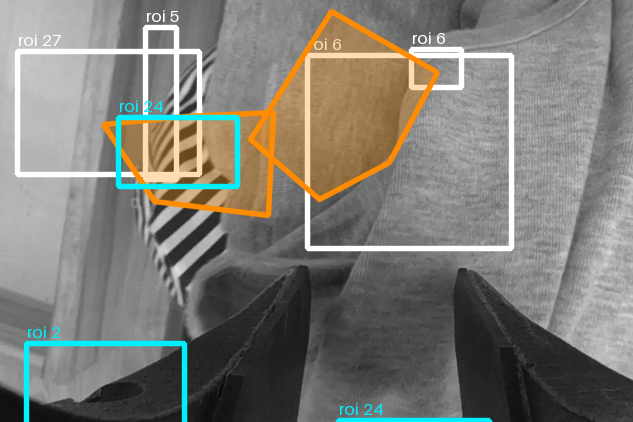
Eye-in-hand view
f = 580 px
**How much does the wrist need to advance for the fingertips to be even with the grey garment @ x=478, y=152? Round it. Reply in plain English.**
The grey garment @ x=478, y=152: 3 cm.

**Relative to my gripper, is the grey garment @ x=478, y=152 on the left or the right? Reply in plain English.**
Right!

